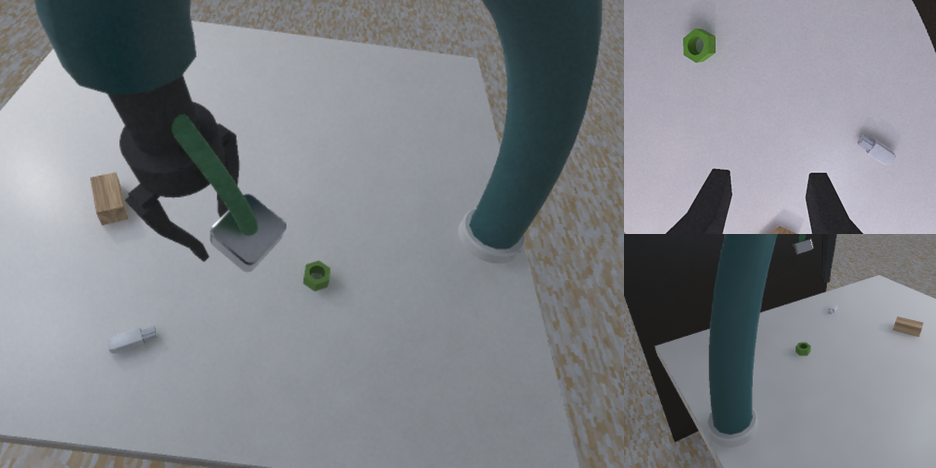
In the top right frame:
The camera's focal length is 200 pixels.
In this picture, how far from the camera is pixel [736, 187]? Use cm. 26.5 cm
Determine whether pixel [730, 38] or pixel [729, 228] is closer to the camera. pixel [730, 38]
Where along the depth axis is the plug at [877, 150], counting from the camera? Use cm. 20.3 cm
